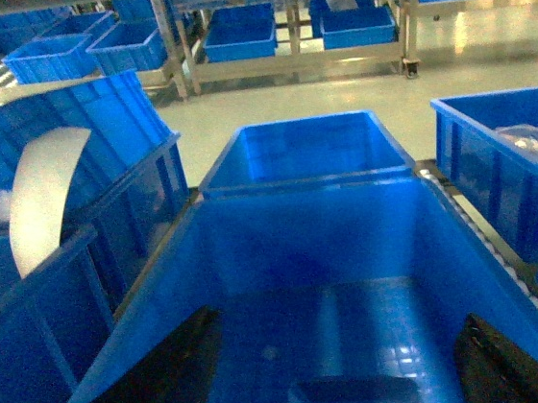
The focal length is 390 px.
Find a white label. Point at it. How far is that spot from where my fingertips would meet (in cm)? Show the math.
Where the fingertips would meet: at (345, 314), depth ≈ 10.0 cm
White label: at (38, 199), depth ≈ 47.2 cm
Forward = object depth − fingertip depth = 47.2 − 10.0 = 37.2 cm
Right of the fingertips ≈ -34.1 cm
Down from the fingertips ≈ -5.6 cm
Distance = √(forward² + right² + down²) = √(37.2² + (-34.1)² + (-5.6)²) = 50.8 cm
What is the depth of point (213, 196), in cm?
55.6
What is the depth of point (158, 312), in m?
0.36
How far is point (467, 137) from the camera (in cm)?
74.6
